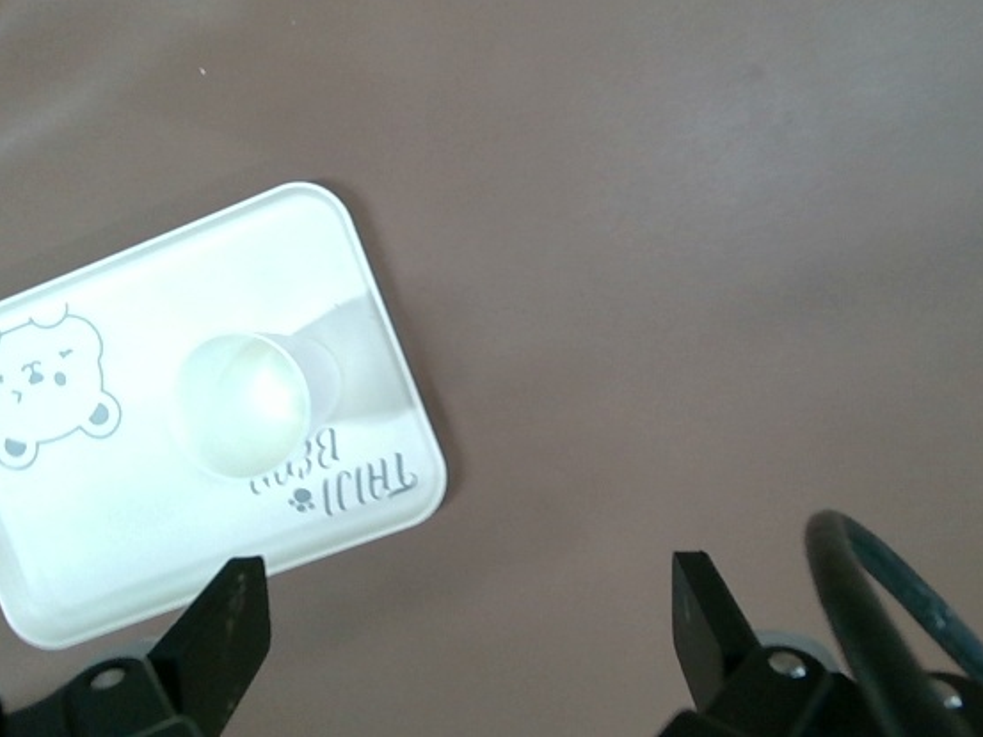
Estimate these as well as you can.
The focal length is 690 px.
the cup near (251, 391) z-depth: 42.0 centimeters
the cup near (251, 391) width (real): 8.3 centimeters
